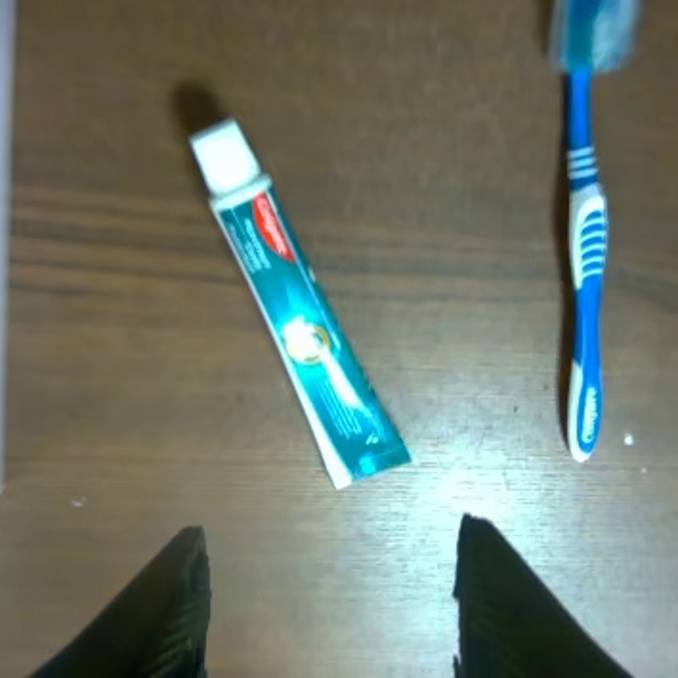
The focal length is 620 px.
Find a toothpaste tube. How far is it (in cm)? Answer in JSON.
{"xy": [360, 440], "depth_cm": 23.4}
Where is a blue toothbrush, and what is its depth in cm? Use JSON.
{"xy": [585, 18], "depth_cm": 20.7}
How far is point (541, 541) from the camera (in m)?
0.28
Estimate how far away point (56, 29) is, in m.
0.19
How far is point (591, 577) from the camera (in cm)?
29.5
